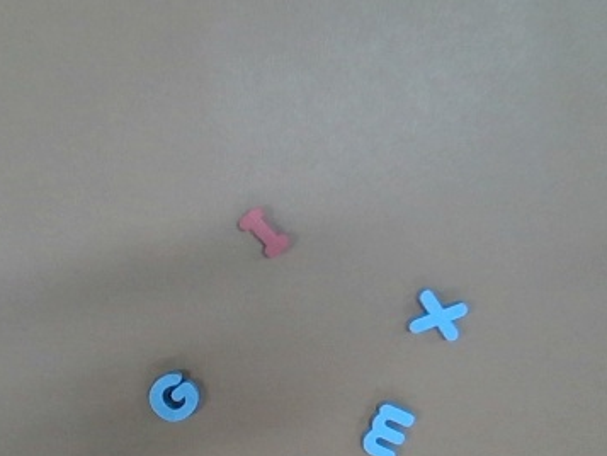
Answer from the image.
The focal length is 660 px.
1. the depth at the point at (601, 283)? Roughly is fine.
44 cm
2. How far is the point at (449, 114) from me, looking through this camera? Roughly is fine.
43 cm
3. What distance is there between the point at (327, 216) and the point at (449, 114)? Roughly is fine.
10 cm
